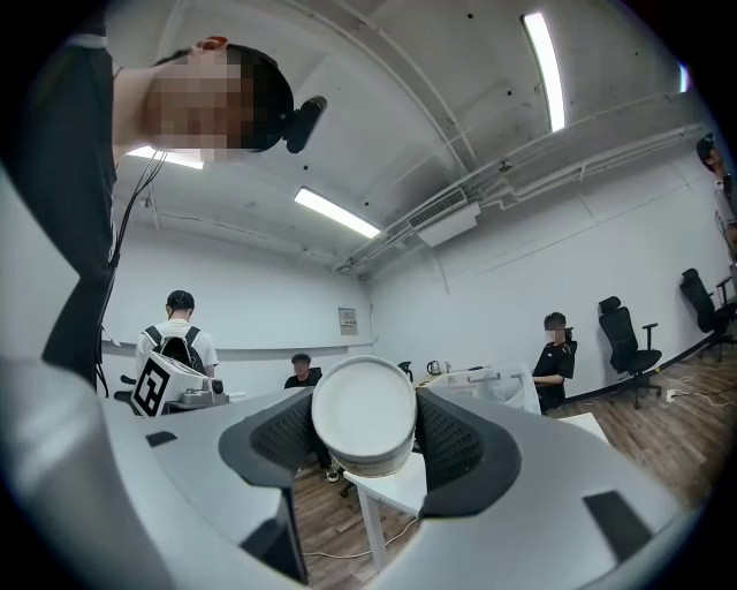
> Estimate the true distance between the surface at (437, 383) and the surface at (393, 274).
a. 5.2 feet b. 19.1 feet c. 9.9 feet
c. 9.9 feet
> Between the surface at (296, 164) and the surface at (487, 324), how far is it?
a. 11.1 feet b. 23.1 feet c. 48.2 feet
a. 11.1 feet
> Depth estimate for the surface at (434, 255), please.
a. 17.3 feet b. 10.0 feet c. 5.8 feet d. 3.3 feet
b. 10.0 feet
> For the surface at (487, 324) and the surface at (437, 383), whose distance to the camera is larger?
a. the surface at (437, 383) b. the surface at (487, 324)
b. the surface at (487, 324)
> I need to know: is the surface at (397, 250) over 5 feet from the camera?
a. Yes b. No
a. Yes
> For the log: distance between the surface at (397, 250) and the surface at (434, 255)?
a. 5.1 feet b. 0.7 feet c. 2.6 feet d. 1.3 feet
c. 2.6 feet
